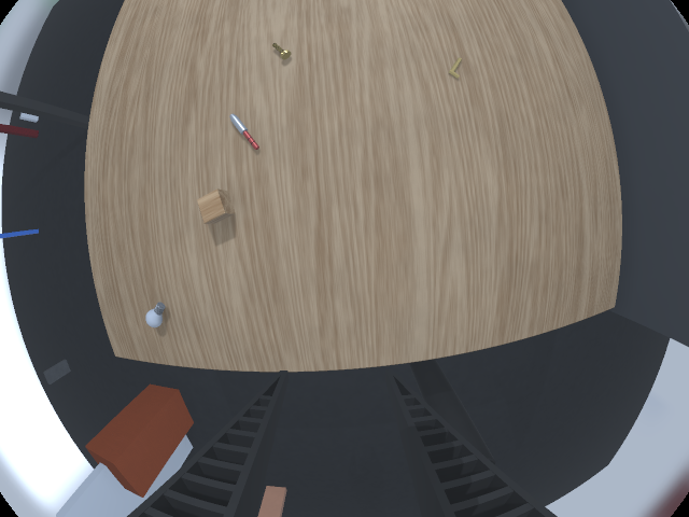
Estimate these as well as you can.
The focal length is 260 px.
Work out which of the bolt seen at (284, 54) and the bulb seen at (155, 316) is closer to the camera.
the bolt
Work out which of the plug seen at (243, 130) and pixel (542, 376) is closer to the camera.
the plug seen at (243, 130)
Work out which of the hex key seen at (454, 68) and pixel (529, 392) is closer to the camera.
the hex key seen at (454, 68)
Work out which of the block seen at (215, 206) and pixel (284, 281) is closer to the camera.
the block seen at (215, 206)
